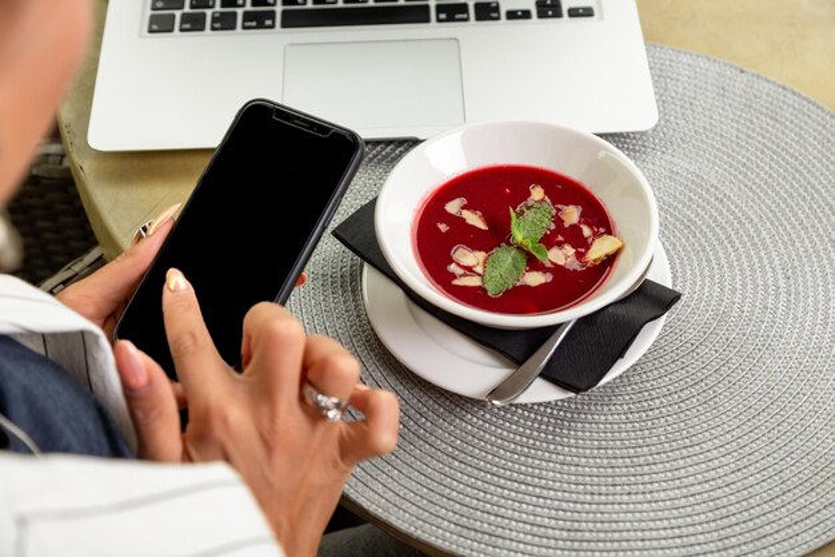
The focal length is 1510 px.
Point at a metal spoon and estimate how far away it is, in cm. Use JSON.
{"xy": [540, 359], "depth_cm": 76.9}
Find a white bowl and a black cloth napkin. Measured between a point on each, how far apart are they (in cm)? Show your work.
White bowl: pixel (519, 151), depth ≈ 82.8 cm
Black cloth napkin: pixel (520, 345), depth ≈ 77.8 cm
Difference in the image plane ≈ 10.4 cm
Depth difference = 82.8 - 77.8 = 5.0 cm
Straight-line distance = √(difference in the image plane² + depth difference²) = √(10.4² + 5.0²) = 11.5 cm
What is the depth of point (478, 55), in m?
0.943
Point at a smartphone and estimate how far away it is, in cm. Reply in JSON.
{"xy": [248, 225], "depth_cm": 79.7}
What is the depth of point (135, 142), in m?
0.904
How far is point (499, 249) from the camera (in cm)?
78.9
